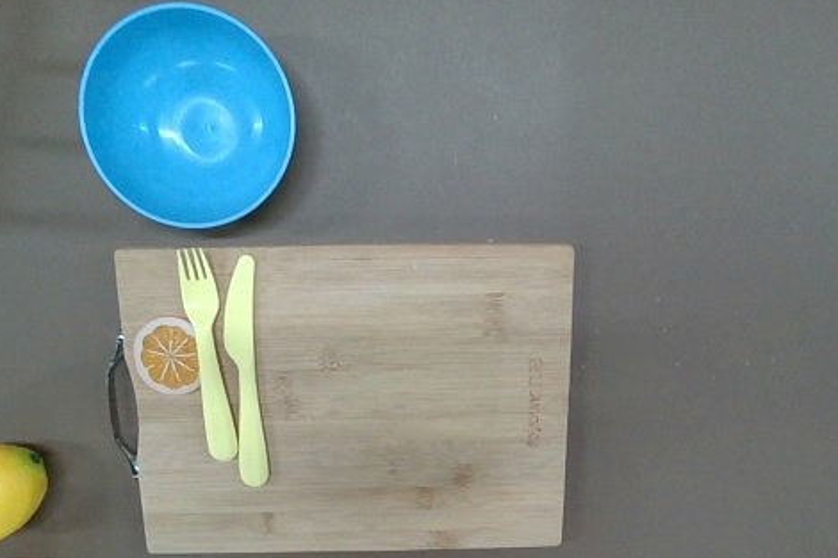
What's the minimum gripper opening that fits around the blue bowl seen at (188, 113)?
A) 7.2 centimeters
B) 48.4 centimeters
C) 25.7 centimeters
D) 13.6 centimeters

D)

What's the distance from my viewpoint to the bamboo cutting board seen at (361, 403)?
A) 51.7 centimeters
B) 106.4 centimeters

A)

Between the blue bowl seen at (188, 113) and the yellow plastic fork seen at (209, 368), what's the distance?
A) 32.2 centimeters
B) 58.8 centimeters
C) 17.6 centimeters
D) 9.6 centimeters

C)

